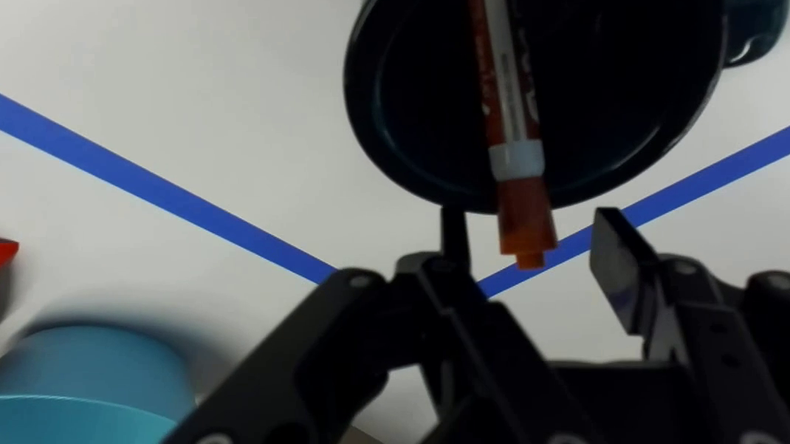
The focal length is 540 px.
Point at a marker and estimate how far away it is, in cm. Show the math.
Pixel: (516, 111)
Opposite edges: (484, 114), (536, 108)
Apparent size = sqrt((536 - 484)^2 + (114 - 108)^2) = 52 px
True size ≈ 1.6 cm
Depth = focal length * true size / apparent size = 540 * 1.6 / 52 = 16.6 cm
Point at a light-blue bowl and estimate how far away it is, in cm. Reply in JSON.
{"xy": [92, 362], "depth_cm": 36.7}
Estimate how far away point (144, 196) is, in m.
0.307
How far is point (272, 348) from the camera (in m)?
0.097
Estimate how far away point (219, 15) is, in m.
0.229
